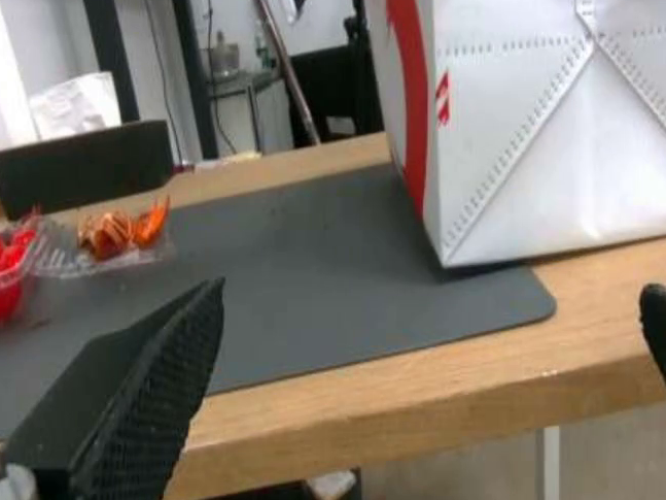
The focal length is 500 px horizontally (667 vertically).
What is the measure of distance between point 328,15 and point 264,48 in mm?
375

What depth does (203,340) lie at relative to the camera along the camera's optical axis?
0.111 meters

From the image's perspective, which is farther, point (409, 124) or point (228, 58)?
point (228, 58)

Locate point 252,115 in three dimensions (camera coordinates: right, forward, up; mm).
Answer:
(-296, 1959, 380)

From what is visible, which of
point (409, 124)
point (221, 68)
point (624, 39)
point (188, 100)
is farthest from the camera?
point (221, 68)

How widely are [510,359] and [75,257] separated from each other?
413 mm

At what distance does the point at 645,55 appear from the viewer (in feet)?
0.905

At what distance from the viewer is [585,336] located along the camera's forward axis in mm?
230

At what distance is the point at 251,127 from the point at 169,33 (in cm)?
61.9

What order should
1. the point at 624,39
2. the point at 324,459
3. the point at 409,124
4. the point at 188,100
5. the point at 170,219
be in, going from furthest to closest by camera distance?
the point at 188,100, the point at 170,219, the point at 409,124, the point at 624,39, the point at 324,459

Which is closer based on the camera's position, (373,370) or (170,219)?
(373,370)

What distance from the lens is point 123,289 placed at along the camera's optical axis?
428 millimetres

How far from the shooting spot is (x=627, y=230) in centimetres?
29.6

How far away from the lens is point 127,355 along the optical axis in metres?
0.093

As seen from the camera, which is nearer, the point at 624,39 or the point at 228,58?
the point at 624,39

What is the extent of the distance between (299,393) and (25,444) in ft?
0.578

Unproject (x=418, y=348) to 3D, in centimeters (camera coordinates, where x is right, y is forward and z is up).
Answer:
(4.5, 25.5, -3.9)

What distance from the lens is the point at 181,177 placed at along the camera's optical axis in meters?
0.832

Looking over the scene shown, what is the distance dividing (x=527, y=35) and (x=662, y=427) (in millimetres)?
1374

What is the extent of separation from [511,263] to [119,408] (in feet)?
0.893

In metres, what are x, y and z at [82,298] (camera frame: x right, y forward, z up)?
(-0.200, 0.426, -0.030)

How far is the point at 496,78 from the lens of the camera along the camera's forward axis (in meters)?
0.279

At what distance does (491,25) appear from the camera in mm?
273
